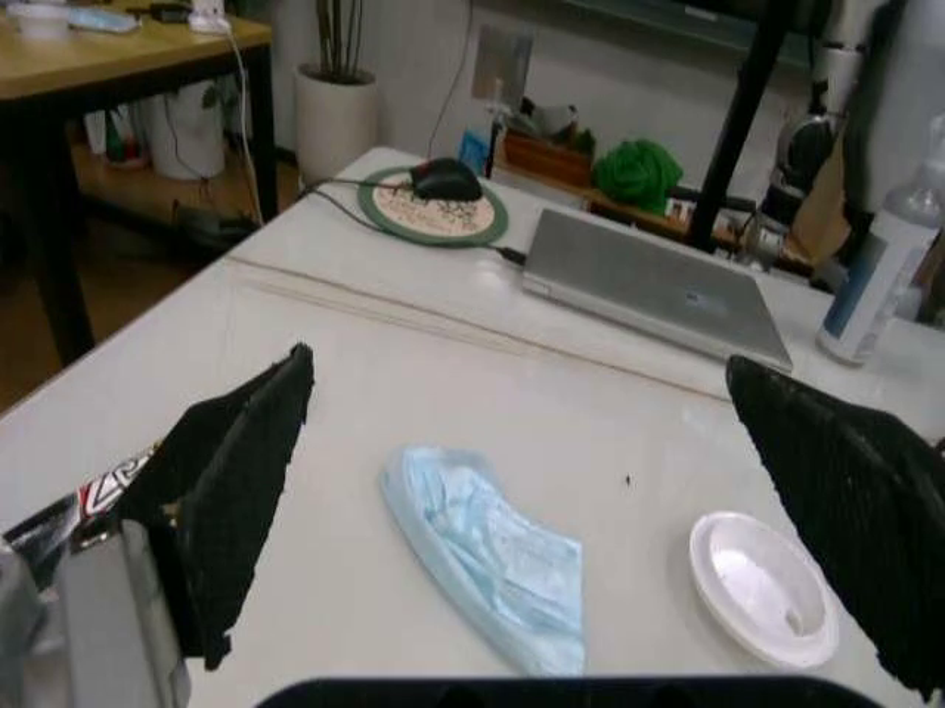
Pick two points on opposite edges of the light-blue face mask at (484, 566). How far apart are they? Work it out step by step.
True size ≈ 7.4 cm
Opposite edges: (452, 599), (529, 522)
Size in pixels = √((529 - 452)² + (599 - 522)²) = 109 px
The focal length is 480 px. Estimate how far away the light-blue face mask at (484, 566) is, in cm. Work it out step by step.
Distance from the camera = focal length × true size / size in pixels = 480 × 7.4 / 109 = 32.6 cm
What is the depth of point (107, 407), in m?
0.354
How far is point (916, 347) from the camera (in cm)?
65.4
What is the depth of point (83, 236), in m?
1.954
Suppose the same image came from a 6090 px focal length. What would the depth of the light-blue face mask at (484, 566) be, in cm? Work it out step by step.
Distance from the camera = focal length × true size / size in pixels = 6090 × 7.4 / 109 = 413.4 cm
